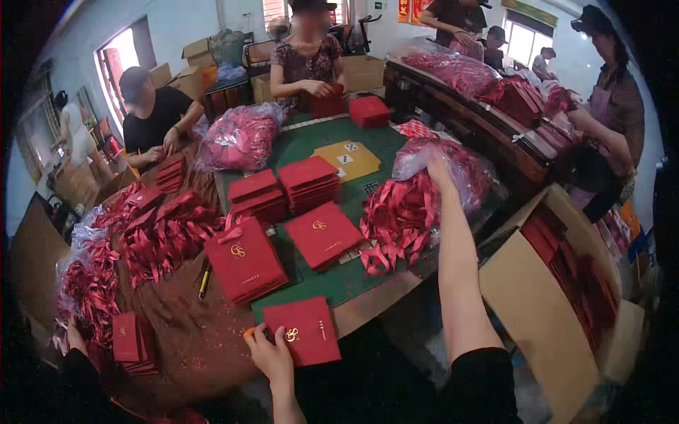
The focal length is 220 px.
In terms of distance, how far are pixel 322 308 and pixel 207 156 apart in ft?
2.125

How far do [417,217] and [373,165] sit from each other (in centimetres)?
27.8

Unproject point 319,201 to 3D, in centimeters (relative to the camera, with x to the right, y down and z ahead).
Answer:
(-5.3, -3.0, 57.4)

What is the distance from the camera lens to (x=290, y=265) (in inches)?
19.72

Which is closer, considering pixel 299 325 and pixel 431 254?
pixel 299 325

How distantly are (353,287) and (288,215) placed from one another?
248mm

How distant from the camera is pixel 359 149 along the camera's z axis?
797mm

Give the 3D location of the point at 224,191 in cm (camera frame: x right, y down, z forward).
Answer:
(-38.2, -7.1, 65.2)

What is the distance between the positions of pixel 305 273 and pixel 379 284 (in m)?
0.171

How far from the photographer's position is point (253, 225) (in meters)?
0.444

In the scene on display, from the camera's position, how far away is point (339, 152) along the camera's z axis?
2.555 ft

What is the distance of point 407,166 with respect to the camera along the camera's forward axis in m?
0.621

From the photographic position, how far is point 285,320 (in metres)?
0.410

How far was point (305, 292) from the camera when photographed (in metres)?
0.454

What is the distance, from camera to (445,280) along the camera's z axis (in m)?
0.327

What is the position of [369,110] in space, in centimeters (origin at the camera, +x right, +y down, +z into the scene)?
(14.7, -50.5, 97.9)

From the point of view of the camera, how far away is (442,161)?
0.508 metres

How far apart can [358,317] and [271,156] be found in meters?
0.584

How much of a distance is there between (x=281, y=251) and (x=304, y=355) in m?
0.260

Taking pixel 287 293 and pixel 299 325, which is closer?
pixel 299 325
